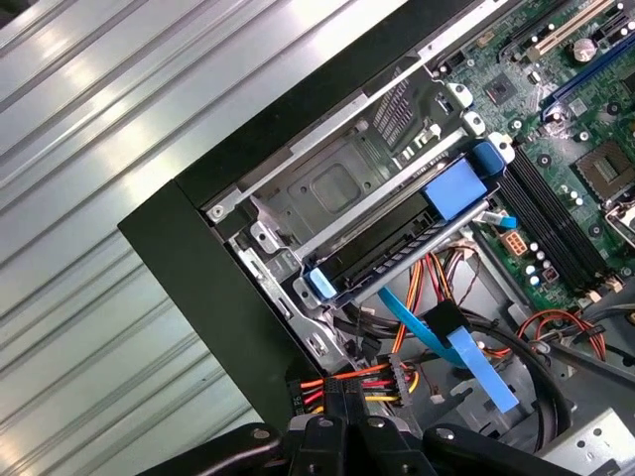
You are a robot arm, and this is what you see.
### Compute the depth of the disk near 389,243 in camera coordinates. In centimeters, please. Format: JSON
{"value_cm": 20.3}

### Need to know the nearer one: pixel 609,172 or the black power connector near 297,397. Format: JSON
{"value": "black power connector near 297,397"}

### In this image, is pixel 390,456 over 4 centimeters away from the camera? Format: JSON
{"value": true}

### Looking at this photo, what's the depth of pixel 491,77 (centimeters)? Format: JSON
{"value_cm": 33.7}

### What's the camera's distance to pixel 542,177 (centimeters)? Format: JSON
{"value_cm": 33.0}

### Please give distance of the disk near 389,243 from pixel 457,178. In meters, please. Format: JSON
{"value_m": 0.047}

